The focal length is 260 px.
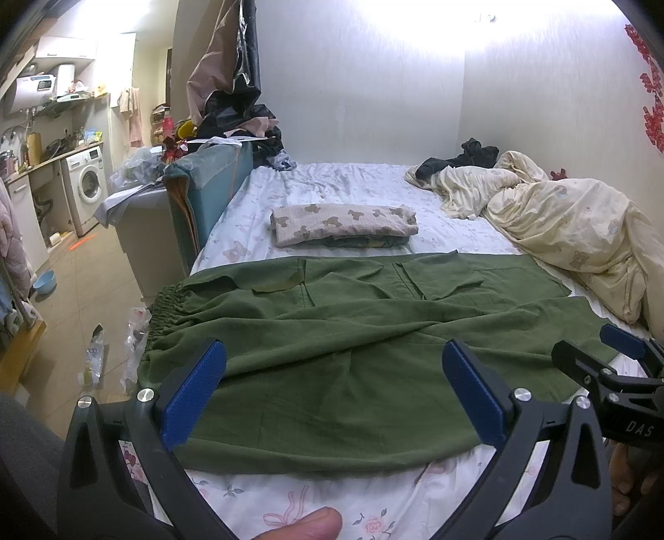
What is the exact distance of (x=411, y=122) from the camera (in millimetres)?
1552

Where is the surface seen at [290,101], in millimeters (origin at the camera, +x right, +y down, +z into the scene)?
(-278, -1069, 1391)

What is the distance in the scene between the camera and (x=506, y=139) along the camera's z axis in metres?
1.145

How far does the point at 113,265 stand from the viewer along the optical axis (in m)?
1.229

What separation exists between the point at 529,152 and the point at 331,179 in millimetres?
1120

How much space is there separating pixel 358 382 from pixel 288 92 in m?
1.685

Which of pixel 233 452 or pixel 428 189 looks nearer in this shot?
pixel 233 452

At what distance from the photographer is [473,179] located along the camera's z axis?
0.943 meters

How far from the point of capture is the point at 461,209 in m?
0.888

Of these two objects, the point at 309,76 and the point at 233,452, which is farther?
the point at 309,76

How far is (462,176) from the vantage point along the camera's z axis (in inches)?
40.43

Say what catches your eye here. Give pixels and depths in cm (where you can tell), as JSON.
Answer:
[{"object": "elastic waistband", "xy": [164, 308], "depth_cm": 34.8}, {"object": "washing machine", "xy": [87, 183]}, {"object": "folded bear-print cloth", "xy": [345, 224], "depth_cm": 57.7}, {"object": "floral bed sheet", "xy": [373, 502]}, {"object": "crumpled cream duvet", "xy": [573, 233]}, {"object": "blue headboard", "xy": [208, 195], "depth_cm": 53.7}]

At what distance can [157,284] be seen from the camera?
2.662ft

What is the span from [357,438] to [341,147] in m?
1.693

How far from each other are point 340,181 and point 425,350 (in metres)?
0.979

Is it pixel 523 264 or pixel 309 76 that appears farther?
pixel 309 76

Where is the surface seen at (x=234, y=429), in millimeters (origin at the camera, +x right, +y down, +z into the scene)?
(-106, 175, 219)

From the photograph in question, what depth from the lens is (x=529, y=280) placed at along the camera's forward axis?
1.697 ft
